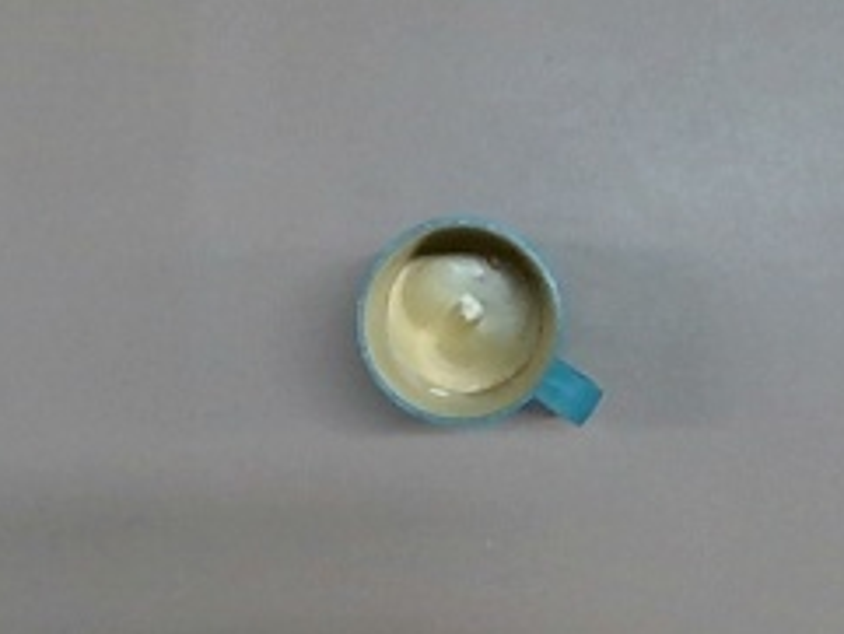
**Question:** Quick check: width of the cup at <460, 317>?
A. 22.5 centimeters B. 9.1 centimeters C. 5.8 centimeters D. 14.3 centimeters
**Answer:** B

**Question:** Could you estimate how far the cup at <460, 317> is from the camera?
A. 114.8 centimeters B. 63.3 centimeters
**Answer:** B

